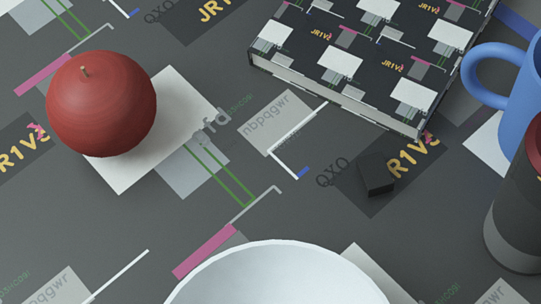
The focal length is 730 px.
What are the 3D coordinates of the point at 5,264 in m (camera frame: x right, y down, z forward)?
(-0.183, 0.078, 0.502)

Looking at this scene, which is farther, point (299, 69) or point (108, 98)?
point (299, 69)

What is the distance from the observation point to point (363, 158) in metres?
0.50

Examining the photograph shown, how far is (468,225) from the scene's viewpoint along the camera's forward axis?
48.7 cm

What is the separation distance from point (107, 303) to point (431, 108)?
0.26 meters

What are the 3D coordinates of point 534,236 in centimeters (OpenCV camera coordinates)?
(14.9, 4.8, 41.0)

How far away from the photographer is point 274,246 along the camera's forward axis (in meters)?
0.44

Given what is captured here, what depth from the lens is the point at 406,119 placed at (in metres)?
0.51

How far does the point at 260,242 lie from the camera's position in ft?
1.46

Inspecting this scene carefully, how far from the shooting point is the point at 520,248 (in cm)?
43.1

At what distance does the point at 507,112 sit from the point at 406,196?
0.09 metres

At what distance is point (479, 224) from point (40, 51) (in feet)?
1.19

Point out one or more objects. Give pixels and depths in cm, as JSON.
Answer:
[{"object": "mug", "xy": [521, 93], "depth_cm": 45.2}]

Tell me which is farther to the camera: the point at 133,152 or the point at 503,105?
the point at 133,152

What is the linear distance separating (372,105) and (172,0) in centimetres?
19.8

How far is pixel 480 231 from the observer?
19.07 inches

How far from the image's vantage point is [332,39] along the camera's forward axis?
542mm

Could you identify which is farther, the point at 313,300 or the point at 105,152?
the point at 105,152
